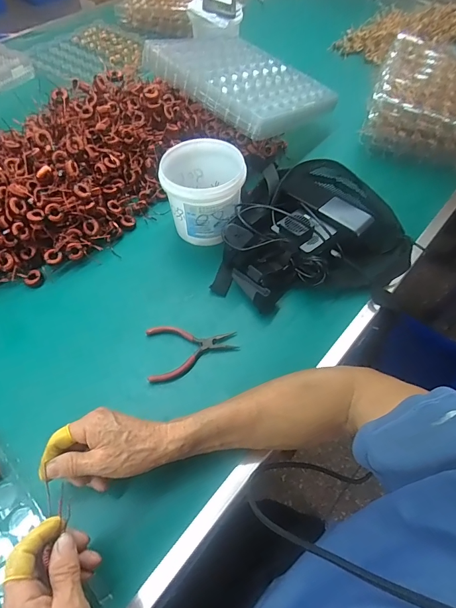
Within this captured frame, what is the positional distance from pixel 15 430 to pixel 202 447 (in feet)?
0.765

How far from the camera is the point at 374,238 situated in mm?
567

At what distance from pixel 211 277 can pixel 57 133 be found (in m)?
0.363

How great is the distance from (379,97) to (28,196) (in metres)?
0.628

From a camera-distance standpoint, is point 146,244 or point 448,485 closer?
point 448,485

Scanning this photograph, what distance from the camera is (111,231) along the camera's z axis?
2.002 ft

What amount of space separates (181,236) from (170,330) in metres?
0.179

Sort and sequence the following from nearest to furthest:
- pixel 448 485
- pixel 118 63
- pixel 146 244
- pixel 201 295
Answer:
pixel 448 485
pixel 201 295
pixel 146 244
pixel 118 63

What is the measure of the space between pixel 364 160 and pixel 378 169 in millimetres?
35

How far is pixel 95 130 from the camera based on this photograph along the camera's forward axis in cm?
63.7

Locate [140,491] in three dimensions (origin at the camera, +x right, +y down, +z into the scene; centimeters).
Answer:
(-9.8, 21.1, 41.7)

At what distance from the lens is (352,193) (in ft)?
2.128

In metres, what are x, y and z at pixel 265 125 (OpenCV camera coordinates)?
(0.063, -0.300, 0.626)

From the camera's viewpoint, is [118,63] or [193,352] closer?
[193,352]

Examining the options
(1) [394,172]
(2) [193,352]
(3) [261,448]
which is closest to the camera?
(3) [261,448]

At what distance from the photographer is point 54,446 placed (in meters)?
0.376

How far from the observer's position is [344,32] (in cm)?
101.3

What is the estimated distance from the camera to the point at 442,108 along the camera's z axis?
25.85 inches

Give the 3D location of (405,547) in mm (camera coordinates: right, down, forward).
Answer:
(121, 166, 254)

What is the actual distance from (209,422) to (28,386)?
25.9cm

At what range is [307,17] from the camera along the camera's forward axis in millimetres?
1107

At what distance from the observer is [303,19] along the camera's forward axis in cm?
110.7

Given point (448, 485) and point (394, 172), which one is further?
point (394, 172)
